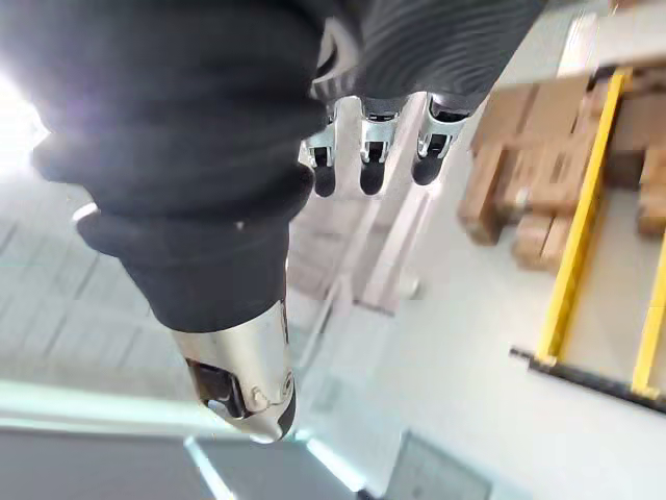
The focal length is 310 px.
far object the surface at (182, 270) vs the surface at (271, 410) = surface at (271, 410)
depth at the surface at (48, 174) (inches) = 2.0
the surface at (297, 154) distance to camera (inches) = 2.4
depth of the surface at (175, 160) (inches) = 1.9
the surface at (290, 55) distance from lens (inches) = 1.9
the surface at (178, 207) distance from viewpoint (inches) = 2.2
